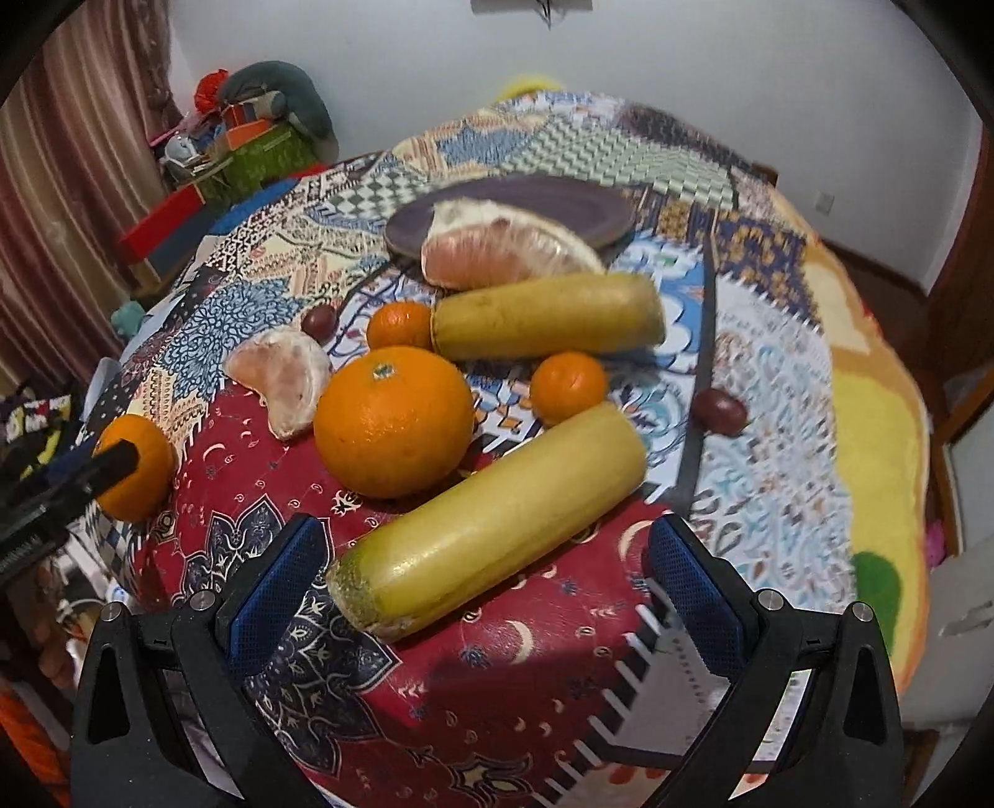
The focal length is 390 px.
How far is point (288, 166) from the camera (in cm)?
120.6
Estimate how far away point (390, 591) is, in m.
0.095
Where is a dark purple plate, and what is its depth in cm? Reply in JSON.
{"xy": [595, 211], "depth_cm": 26.3}
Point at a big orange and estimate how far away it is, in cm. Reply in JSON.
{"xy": [395, 416], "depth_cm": 12.4}
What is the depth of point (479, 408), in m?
0.173
